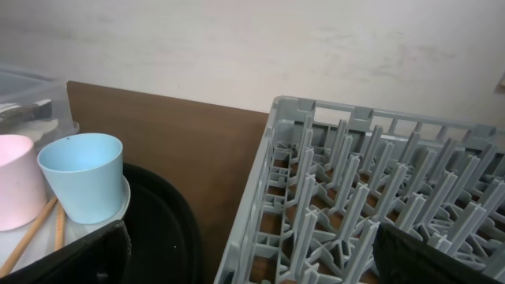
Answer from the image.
Moving the plate at (41, 247) toward the blue cup: up or down, as seen in the picture? -> up
left or right: which way must the blue cup be moved to line up with the gripper? -> right
gripper moves left: farther from the plate at (41, 247)? -> nope
If the gripper travels 42 cm the way it's pointing, do its fingertips pass the point level with the blue cup? -> yep
